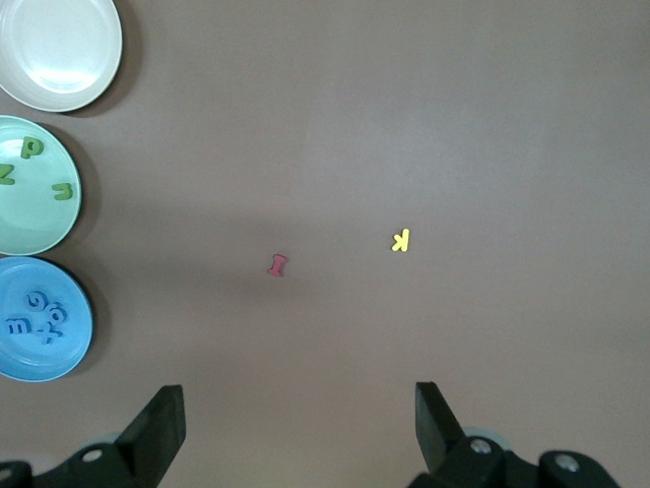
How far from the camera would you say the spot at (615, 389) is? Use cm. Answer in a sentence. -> The estimated depth of the spot at (615, 389) from the camera is 61.0 centimetres.
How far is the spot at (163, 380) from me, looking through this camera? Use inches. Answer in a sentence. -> The estimated depth of the spot at (163, 380) from the camera is 24.7 inches.
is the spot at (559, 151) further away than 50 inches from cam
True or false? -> False
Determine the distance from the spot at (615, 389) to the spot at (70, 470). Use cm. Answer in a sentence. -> The vector from the spot at (615, 389) to the spot at (70, 470) has a length of 74.8 centimetres.
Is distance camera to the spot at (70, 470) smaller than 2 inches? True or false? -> False
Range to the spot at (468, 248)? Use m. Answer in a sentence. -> In this image, the depth of the spot at (468, 248) is roughly 0.582 metres.
